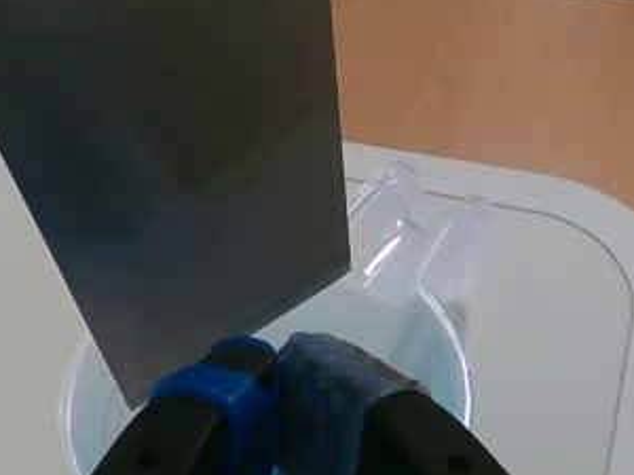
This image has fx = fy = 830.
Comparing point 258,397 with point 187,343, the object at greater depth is point 187,343.
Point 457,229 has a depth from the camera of 31.6 cm.
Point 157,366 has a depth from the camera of 14.8 cm.
